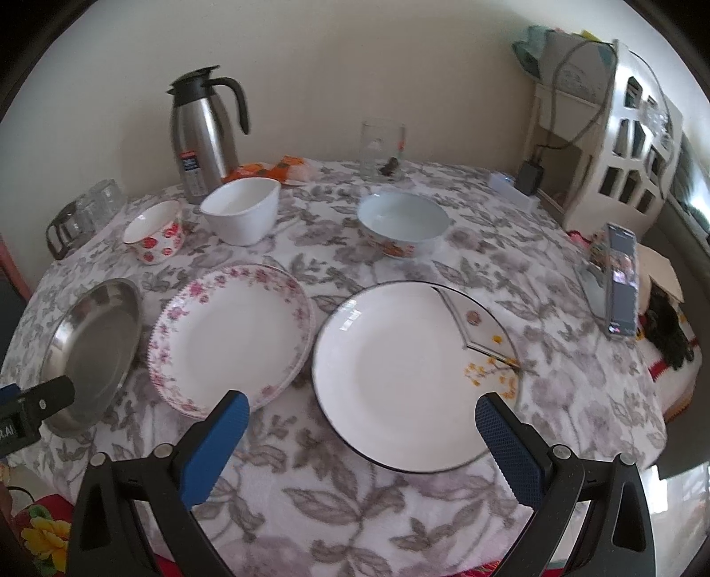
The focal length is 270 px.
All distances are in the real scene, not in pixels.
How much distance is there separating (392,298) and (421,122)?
507 mm

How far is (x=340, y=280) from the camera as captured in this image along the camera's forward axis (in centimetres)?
31.2

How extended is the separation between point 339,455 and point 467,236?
1.110 feet

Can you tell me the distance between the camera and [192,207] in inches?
17.38

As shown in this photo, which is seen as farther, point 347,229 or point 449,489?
point 347,229

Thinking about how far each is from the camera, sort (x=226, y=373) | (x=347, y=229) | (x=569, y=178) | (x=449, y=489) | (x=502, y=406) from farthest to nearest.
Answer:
(x=569, y=178) > (x=347, y=229) > (x=226, y=373) > (x=449, y=489) > (x=502, y=406)

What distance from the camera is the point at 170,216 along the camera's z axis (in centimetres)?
35.6

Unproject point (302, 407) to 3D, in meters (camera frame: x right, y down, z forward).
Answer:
(-0.049, 0.081, 0.221)

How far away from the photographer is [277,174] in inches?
17.20

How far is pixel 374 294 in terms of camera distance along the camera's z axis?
0.879 feet

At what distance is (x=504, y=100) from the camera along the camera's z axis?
0.45 metres

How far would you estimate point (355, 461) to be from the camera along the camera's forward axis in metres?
0.19

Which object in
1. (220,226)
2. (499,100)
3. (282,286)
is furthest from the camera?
(499,100)

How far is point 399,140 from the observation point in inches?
16.49

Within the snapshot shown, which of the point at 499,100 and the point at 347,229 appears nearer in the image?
the point at 347,229

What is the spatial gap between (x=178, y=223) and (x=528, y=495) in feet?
1.52

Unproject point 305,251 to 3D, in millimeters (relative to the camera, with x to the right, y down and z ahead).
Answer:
(-70, -79, 344)

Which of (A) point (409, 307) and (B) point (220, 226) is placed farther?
(B) point (220, 226)

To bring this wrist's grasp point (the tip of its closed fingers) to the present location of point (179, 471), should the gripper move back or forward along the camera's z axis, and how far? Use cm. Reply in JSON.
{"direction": "back", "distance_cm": 7.6}

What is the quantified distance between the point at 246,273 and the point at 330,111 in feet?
1.49

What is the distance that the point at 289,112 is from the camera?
1.554ft

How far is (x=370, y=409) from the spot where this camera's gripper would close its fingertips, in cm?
10.1

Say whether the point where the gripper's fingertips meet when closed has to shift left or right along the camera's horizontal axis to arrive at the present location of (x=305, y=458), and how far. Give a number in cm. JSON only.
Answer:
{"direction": "left", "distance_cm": 4.4}

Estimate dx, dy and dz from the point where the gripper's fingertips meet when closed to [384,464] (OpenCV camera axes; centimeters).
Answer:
(1.6, 6.8, 3.9)

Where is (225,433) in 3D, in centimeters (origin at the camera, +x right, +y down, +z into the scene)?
(-4.7, 4.2, 8.1)

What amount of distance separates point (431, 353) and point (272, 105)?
1.966 feet

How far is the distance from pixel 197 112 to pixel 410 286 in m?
0.47
